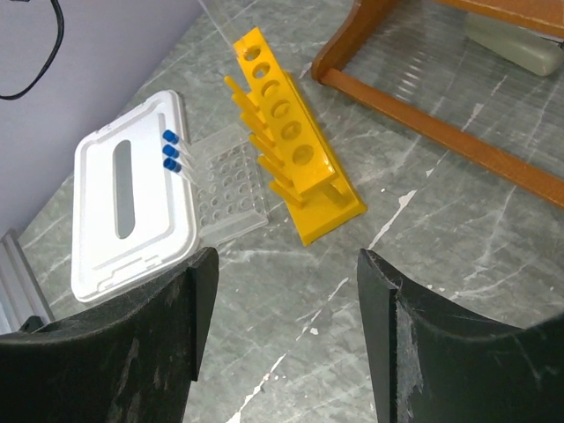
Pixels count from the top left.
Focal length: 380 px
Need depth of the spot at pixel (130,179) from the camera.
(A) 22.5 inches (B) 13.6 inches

A

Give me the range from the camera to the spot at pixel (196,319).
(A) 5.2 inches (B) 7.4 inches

A

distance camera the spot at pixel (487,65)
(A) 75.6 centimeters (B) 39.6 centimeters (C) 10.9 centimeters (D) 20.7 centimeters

B

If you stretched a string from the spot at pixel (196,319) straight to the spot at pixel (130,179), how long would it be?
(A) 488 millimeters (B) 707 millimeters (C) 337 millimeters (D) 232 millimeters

A

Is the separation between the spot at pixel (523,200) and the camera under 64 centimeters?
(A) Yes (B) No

A

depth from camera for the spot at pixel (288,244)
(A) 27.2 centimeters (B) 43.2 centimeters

B

